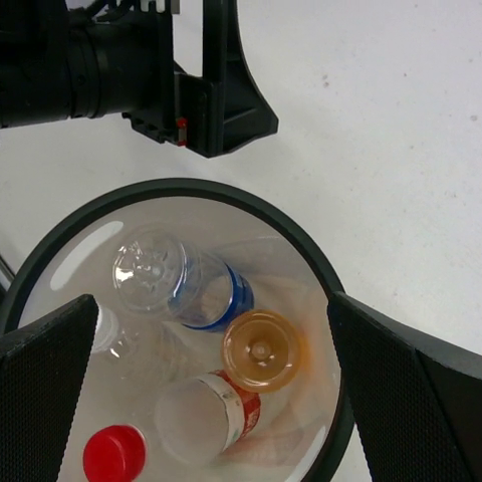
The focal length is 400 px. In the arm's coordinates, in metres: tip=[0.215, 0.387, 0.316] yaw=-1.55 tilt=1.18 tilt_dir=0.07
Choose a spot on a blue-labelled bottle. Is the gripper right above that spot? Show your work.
Blue-labelled bottle: at (166, 280)
Spot straight below the gripper: (241, 329)
Error right in the picture ≈ -0.042 m
Error up in the picture ≈ 0.027 m
Picture right, in the arm's axes = (cos(yaw), sin(yaw)) = (cos(-1.55), sin(-1.55)) = (0.021, -1.000)
Picture up, in the arm's axes = (-sin(yaw), cos(yaw)) = (1.000, 0.021)
Move = error right × picture right + error up × picture up = -0.042 × (0.021, -1.000) + 0.027 × (1.000, 0.021) = (0.026, 0.043) m
New position = tip + move = (0.215, 0.387) + (0.026, 0.043) = (0.241, 0.430) m
Distance to move = √(0.026² + 0.043²) = 0.050 m
Lined up (within 0.02 m)? 0.050 ≥ 0.02, so no
